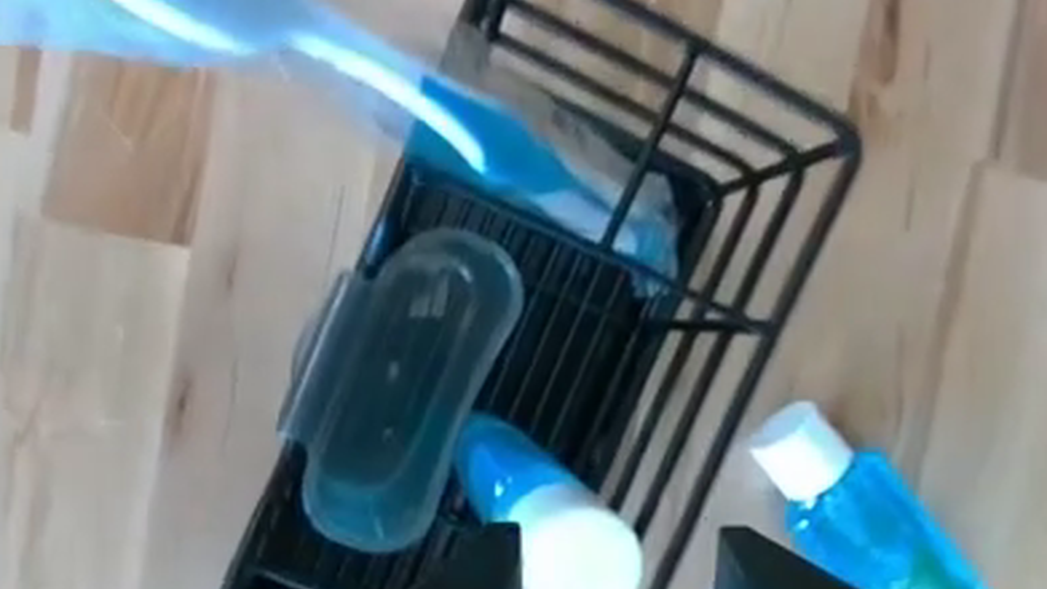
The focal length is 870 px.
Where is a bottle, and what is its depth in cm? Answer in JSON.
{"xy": [863, 528], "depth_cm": 25.6}
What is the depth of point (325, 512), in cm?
16.5
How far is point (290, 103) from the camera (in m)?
0.236
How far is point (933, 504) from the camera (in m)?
0.280
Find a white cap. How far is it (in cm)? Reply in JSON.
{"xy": [804, 456], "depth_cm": 25.1}
